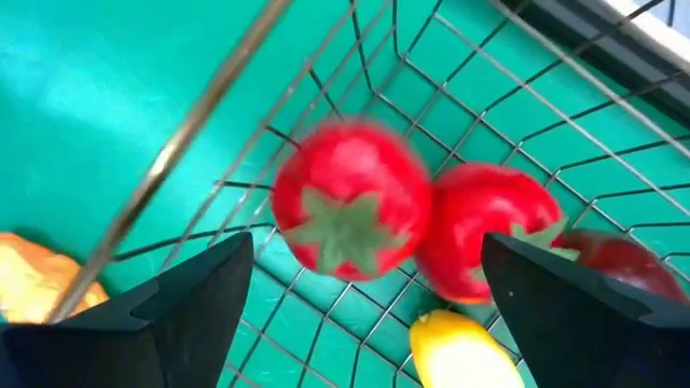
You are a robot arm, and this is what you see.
measured depth of the spot at (292, 348): 22cm
camera depth of the spot at (170, 350): 6cm
the spot at (342, 266) distance from lens: 13cm
distance from camera to the spot at (45, 193): 22cm
